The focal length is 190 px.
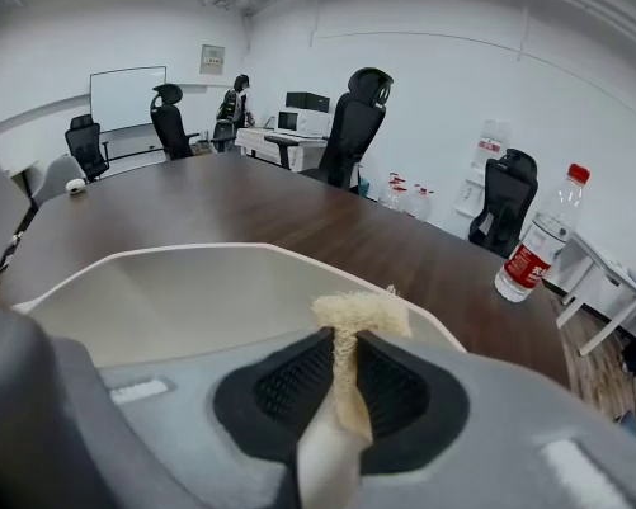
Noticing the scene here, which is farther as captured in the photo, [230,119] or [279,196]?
[230,119]

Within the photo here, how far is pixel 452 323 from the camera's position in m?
0.20

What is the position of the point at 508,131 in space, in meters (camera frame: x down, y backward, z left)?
(-1.100, -1.046, -1.726)

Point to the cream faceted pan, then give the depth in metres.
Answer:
(187, 296), 0.131 metres

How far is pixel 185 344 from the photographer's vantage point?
0.14 metres

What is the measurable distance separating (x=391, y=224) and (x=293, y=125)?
1.71m

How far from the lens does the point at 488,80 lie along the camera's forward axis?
3.209ft

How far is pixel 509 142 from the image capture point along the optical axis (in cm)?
107.4

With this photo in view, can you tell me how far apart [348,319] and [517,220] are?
1.51 m

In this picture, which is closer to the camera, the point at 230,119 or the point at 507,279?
the point at 507,279

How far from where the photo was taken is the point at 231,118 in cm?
250.1

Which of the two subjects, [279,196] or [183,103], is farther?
[183,103]

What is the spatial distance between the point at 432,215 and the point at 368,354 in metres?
2.19

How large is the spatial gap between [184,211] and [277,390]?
1.313ft

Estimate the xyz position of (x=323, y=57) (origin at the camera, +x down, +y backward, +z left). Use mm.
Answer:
(-2721, -1907, 14)

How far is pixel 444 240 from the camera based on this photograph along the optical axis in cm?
35.3

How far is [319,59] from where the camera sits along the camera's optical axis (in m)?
1.95

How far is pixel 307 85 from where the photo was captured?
222.2 centimetres
